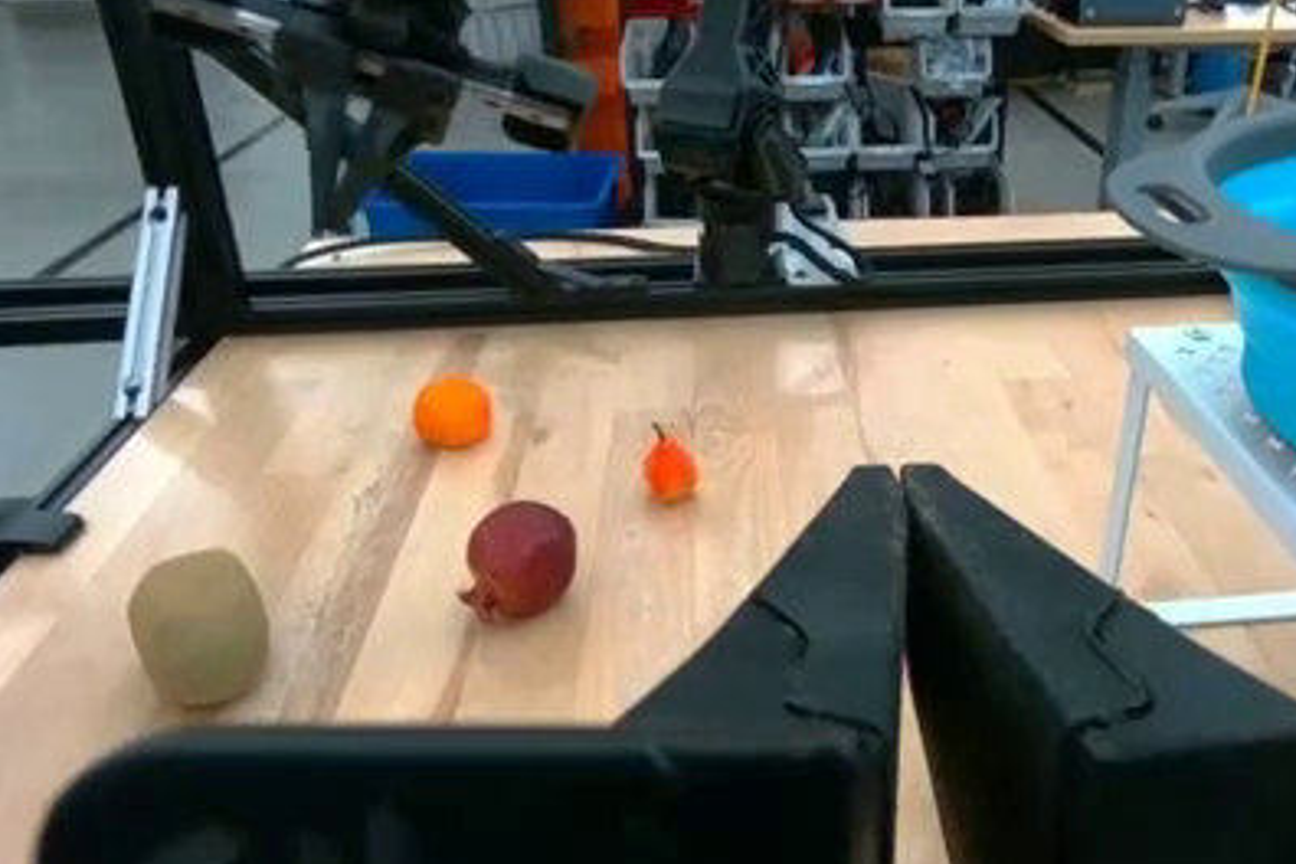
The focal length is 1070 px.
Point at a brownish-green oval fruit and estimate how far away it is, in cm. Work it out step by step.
Location: (198, 603)
Edge pixels: (180, 556), (221, 701)
Span in pixels = √((221 − 180)² + (701 − 556)²) = 151 px
Physical span ≈ 6.0 cm
Depth = focal length × physical span ÷ span in pixels = 1070 × 6.0 ÷ 151 = 42.5 cm
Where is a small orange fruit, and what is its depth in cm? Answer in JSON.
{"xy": [450, 407], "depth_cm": 58.8}
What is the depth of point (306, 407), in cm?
64.1
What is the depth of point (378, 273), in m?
0.771
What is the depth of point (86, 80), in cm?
426.2
